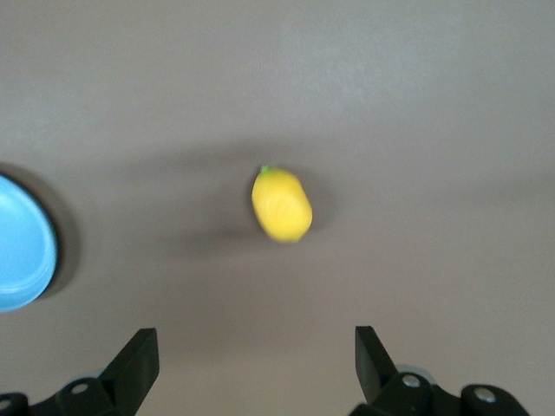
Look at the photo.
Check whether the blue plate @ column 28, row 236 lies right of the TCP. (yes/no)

no

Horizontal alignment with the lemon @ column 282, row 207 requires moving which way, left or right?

right

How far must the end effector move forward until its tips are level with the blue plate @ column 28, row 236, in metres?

about 0.267 metres

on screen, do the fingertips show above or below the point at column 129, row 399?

above

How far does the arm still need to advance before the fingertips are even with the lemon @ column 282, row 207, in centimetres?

about 20.7 centimetres

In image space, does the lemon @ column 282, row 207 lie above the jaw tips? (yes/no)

yes

